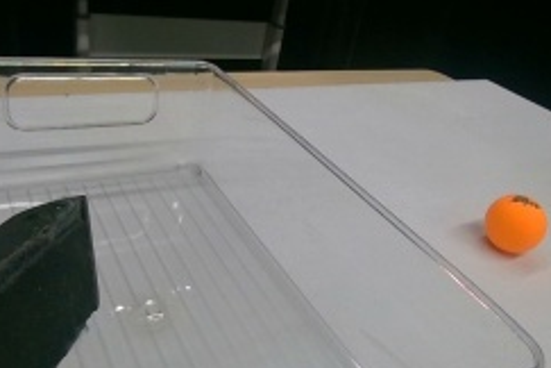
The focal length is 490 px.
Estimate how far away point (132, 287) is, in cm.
24.9
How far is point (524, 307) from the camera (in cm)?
30.2
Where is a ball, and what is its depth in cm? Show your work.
Pixel: (518, 223)
Endpoints: (493, 247), (537, 202)
Size in the image = √((537 - 493)² + (247 - 202)²) = 63 px
Actual size ≈ 4.3 cm
Distance from the camera = focal length · actual size / size in the image = 490 · 4.3 / 63 = 33.4 cm
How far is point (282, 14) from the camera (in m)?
1.92
